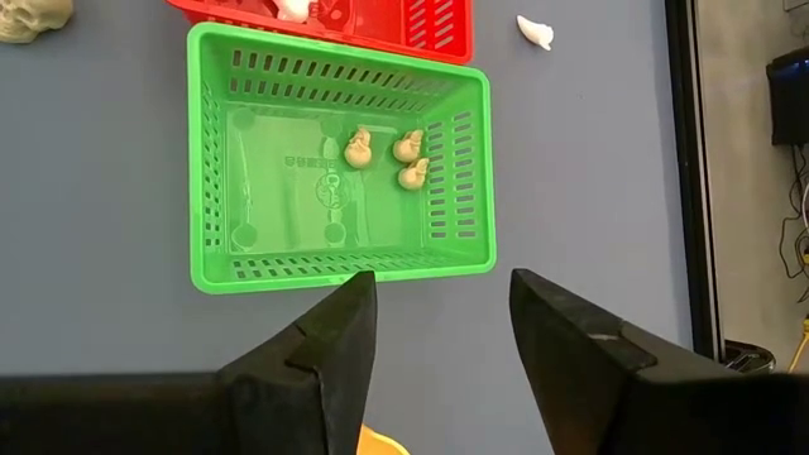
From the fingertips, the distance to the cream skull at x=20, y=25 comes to 21.9 cm.
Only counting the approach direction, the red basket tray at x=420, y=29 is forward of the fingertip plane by 18.9 cm.
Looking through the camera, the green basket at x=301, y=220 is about 23.8 cm away.
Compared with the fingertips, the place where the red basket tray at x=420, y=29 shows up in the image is higher.
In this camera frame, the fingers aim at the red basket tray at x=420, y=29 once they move up.
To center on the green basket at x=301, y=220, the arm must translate left.
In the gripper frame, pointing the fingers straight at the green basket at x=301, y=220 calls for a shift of 6.8 cm to the left and 2.3 cm down.
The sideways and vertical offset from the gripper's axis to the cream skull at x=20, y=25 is 17.8 cm to the left and 7.6 cm up.
